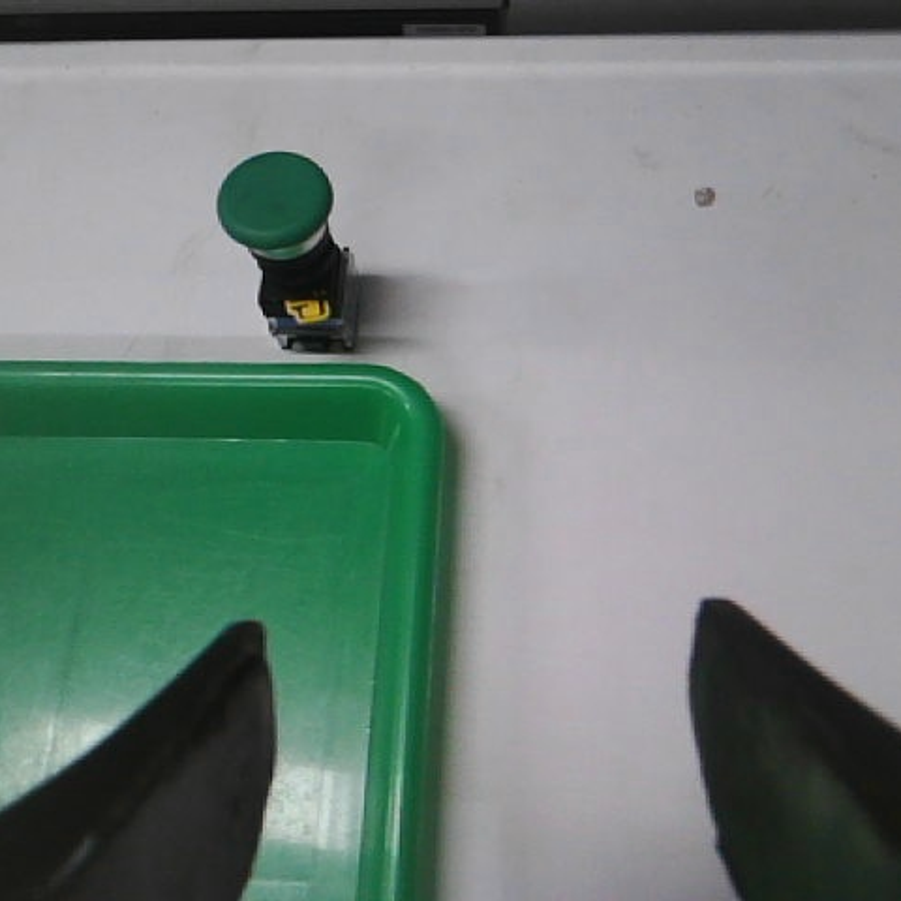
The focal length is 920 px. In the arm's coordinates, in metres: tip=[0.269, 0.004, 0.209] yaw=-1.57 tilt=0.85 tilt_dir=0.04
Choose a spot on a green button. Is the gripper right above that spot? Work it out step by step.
Green button: at (274, 198)
Going straight down, the gripper lands at: (524, 829)
Offset right in the picture ~ -0.073 m
Offset up in the picture ~ 0.185 m
Picture right, in the arm's axes = (cos(yaw), sin(yaw)) = (cos(-1.57), sin(-1.57)) = (0.001, -1.000)
Picture up, in the arm's axes = (-sin(yaw), cos(yaw)) = (1.000, 0.001)
Move = offset right * picture right + offset up * picture up = -0.073 * (0.001, -1.000) + 0.185 * (1.000, 0.001) = (0.185, 0.073) m
Goal = tip + move = (0.269, 0.004) + (0.185, 0.073) = (0.454, 0.077) m
Length of the move = sqrt(0.185**2 + 0.073**2) = 0.199 m
Lined up (within 0.02 m)? 0.199 >= 0.02, so no
